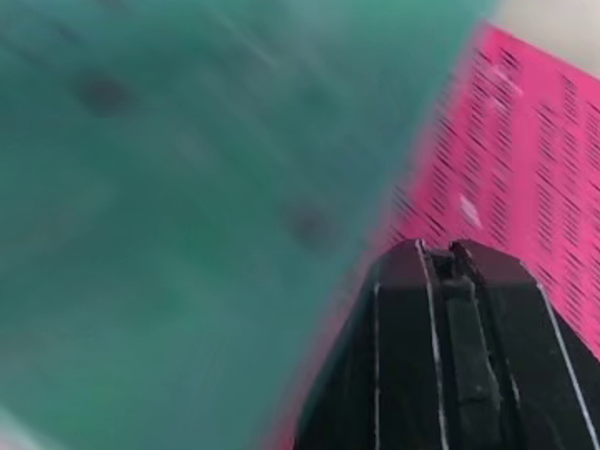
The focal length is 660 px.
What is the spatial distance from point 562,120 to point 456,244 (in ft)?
0.32

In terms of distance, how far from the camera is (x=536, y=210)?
0.419ft

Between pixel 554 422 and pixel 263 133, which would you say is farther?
pixel 263 133

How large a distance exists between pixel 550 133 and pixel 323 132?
3.04 inches

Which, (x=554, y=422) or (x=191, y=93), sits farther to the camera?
(x=191, y=93)

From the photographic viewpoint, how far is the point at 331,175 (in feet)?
0.29

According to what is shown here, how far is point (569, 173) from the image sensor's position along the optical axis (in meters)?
0.14

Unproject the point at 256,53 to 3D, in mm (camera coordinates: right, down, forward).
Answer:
(-6, -25, 95)

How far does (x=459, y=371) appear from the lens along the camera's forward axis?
0.06 metres

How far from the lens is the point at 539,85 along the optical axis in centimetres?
15.5

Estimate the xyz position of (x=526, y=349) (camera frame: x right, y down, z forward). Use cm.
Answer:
(2.3, 1.3, 6.4)

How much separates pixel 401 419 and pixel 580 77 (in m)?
0.14

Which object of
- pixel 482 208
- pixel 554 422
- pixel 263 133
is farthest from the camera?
pixel 482 208

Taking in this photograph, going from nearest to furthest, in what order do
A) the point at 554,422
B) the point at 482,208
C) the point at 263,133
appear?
the point at 554,422 → the point at 263,133 → the point at 482,208

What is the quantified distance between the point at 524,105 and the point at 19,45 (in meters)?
0.11

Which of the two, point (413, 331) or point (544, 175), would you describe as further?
point (544, 175)

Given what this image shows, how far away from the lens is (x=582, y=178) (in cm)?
14.3

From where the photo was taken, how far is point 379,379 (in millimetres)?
63

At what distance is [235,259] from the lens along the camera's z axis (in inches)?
3.03

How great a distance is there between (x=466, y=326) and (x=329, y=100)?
4.3 cm

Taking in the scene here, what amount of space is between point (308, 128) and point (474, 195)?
0.155 ft

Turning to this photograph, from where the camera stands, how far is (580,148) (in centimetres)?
14.8

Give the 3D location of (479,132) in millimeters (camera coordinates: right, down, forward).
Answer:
(39, -20, 139)
